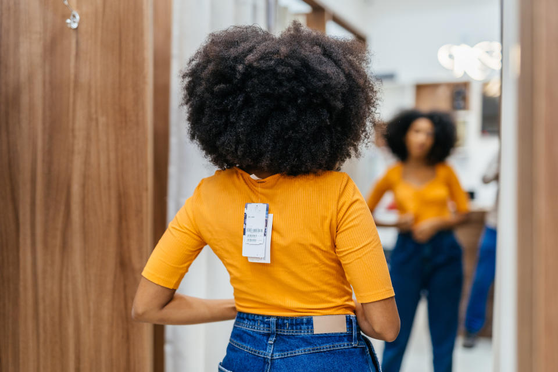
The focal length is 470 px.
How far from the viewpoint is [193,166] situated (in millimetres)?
1691

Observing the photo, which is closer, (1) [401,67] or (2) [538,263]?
(2) [538,263]

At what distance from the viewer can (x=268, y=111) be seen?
94 centimetres

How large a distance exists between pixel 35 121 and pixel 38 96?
0.26 feet

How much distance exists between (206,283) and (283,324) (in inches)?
31.6

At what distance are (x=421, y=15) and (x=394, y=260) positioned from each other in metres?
4.35

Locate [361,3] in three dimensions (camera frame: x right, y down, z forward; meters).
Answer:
(0.99, -2.19, 5.65)

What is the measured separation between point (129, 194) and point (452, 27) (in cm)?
523

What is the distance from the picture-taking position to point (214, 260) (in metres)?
1.72

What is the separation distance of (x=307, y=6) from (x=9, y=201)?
167 cm

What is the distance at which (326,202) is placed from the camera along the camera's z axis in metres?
0.93

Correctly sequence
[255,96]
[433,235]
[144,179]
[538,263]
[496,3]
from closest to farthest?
[538,263] < [255,96] < [144,179] < [433,235] < [496,3]

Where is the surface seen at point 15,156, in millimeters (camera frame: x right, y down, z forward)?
(-843, -96, 1505)

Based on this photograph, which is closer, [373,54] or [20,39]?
[373,54]

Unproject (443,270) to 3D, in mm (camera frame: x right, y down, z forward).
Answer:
(776, 400, 2225)

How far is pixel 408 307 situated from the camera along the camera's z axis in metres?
2.23

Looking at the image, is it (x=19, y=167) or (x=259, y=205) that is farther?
(x=19, y=167)

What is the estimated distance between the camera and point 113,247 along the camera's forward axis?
1401 mm

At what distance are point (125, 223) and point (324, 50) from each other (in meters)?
0.79

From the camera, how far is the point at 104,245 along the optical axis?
4.63 ft

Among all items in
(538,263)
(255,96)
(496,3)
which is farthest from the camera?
(496,3)

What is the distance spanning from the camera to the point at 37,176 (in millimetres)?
1476

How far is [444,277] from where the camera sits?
7.29 ft
